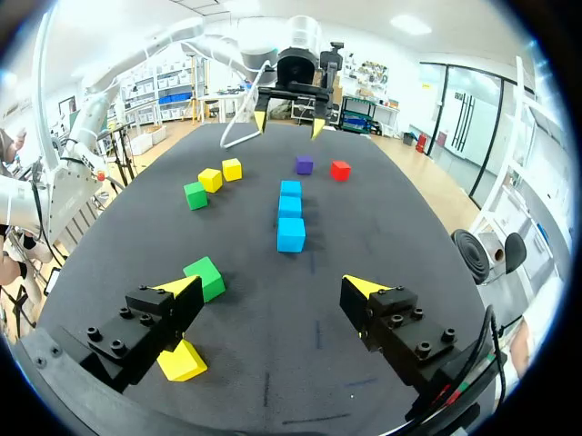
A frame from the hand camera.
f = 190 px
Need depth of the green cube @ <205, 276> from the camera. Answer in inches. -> 6.4
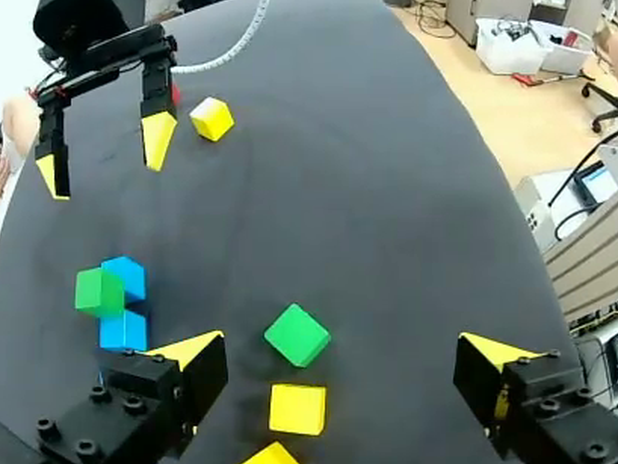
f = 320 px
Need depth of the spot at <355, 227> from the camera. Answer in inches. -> 10.0
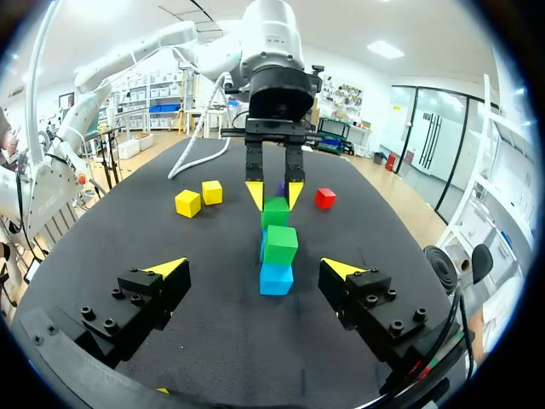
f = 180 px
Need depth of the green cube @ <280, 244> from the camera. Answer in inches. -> 6.6
